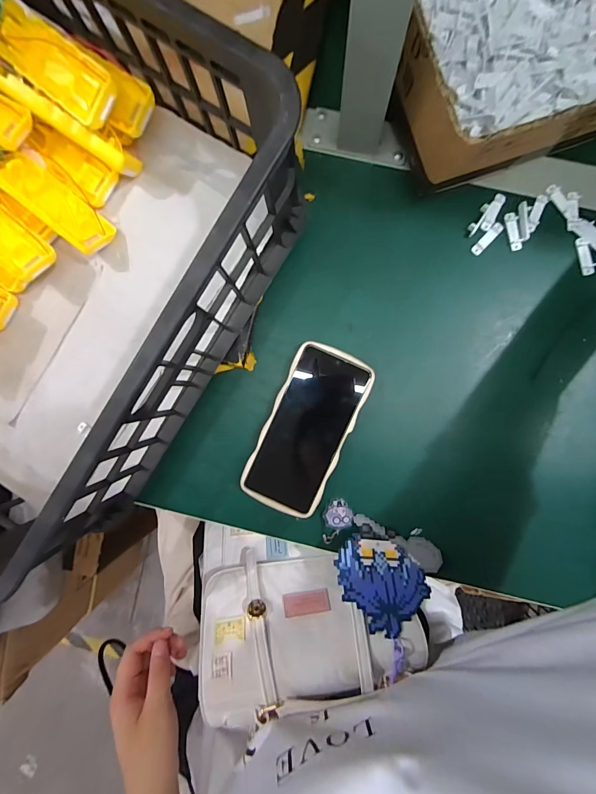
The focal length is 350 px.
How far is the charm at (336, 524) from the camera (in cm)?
36.4
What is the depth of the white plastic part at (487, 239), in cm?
35.4
